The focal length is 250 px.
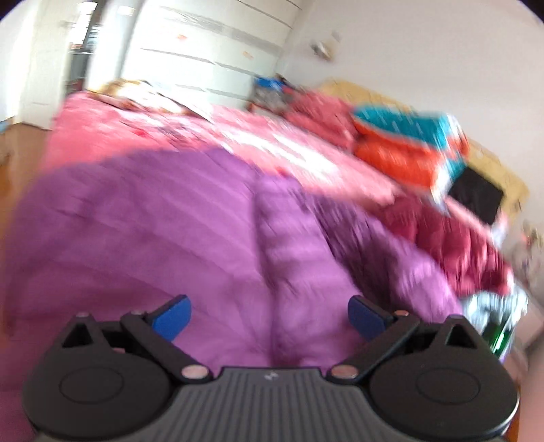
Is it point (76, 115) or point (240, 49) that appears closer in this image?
point (76, 115)

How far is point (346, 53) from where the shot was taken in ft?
5.82

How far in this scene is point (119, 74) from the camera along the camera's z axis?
5.272 feet

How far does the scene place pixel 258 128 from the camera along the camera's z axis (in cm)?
104.8

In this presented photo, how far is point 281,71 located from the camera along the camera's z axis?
2350mm

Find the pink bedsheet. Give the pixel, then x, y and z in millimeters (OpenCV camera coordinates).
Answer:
[136,136], at (-301, -231, 488)

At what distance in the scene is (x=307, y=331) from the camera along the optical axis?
0.21m

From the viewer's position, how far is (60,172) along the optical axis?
0.849 ft

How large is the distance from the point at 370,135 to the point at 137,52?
1892 millimetres

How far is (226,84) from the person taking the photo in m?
2.18

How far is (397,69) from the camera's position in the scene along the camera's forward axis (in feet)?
4.92

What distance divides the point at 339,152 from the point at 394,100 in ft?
2.74

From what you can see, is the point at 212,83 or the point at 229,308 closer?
the point at 229,308

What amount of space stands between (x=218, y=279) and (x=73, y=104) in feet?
2.81

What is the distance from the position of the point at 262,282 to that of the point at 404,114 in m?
1.32

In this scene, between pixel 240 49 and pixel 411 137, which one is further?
pixel 240 49

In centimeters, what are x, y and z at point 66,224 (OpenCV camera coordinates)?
(-19.1, -1.3, 18.3)

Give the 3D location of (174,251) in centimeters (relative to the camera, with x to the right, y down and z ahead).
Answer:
(-8.3, 1.1, 21.4)
